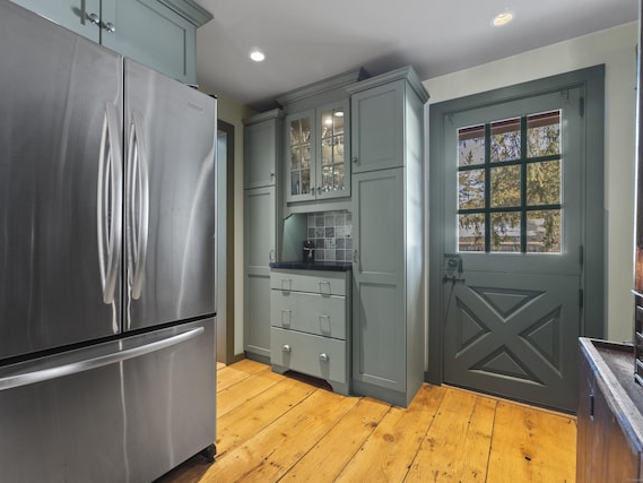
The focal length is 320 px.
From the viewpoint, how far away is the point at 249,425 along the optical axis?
76.8 inches

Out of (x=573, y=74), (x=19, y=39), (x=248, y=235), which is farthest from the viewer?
(x=248, y=235)

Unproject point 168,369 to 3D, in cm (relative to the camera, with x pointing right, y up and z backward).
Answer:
(-69, -58, -140)

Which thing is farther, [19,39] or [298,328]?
[298,328]

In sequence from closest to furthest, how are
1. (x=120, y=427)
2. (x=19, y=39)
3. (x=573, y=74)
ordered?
(x=19, y=39) → (x=120, y=427) → (x=573, y=74)

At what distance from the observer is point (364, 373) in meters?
2.37

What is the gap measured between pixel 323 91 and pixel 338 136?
1.40 ft

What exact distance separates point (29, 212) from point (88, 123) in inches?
15.0

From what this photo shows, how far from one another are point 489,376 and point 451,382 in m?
0.29

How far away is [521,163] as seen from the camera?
2341mm

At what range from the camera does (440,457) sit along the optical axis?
5.58 feet

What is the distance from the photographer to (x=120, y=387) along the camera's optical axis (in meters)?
1.22

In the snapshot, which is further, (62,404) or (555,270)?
(555,270)

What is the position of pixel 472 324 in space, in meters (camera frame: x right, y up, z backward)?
(1.14, -0.63, -2.47)

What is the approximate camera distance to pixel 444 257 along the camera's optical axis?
2.57 meters

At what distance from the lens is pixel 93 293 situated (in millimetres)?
1141

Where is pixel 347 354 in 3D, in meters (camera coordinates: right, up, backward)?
(0.19, -0.85, -2.39)

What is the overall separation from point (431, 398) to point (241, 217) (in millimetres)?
2220

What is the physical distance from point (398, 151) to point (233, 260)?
1770 millimetres

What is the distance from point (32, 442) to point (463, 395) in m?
2.52

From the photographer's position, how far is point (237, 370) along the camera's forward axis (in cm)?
281

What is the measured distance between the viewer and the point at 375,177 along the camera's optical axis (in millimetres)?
2331

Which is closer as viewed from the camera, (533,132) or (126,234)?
(126,234)
